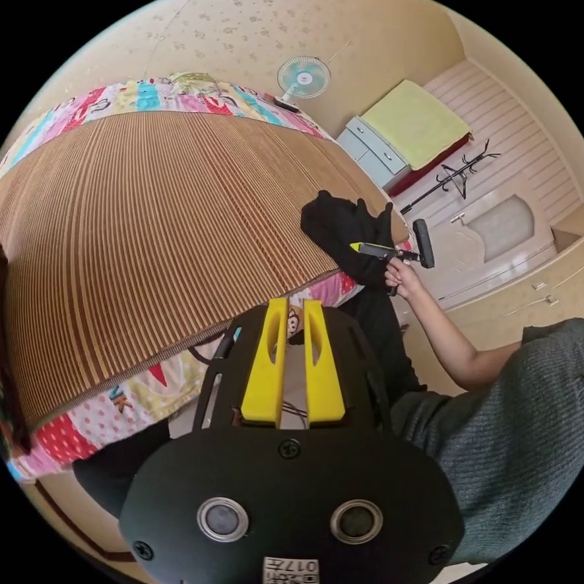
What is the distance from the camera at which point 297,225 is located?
0.461m

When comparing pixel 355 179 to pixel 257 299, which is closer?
pixel 257 299

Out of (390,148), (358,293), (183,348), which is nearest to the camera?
(183,348)

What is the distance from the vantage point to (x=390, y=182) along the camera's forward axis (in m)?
1.807

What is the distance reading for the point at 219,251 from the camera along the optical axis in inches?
12.49

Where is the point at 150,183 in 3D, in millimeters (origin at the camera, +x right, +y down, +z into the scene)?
(-297, -232, 288)

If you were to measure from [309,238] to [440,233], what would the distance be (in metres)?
2.582

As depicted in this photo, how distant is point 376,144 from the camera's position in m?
1.661

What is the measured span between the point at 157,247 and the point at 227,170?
307mm

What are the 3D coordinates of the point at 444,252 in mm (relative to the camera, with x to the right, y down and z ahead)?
(2095, -584, 2028)

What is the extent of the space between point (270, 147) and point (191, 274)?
62.6 cm

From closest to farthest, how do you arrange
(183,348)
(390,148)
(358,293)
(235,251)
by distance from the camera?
(183,348)
(235,251)
(358,293)
(390,148)

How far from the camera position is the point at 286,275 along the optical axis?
0.373 meters

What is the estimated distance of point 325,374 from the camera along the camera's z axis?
7.3cm

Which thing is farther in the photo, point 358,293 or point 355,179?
point 355,179

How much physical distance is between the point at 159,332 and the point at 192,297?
7.1 cm

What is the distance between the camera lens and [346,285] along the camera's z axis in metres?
0.464

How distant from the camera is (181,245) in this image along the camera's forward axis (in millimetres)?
281

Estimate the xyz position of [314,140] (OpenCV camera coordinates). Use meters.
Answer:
(0.124, -0.905, 0.904)

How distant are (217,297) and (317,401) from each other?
0.254m

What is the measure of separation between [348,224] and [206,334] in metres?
0.388

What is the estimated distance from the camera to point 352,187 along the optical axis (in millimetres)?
810

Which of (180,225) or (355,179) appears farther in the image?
(355,179)
